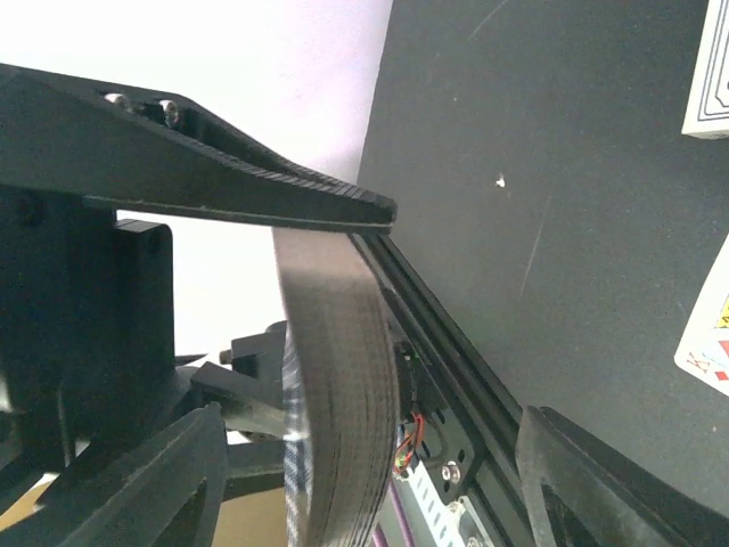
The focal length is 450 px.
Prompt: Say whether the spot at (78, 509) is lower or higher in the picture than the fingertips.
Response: Lower.

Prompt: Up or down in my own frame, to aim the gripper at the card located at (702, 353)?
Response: Down.

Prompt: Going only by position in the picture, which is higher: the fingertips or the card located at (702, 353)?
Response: The card located at (702, 353).

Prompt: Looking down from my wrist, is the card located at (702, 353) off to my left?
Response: No.

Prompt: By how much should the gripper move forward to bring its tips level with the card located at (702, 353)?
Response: About 7.5 centimetres.

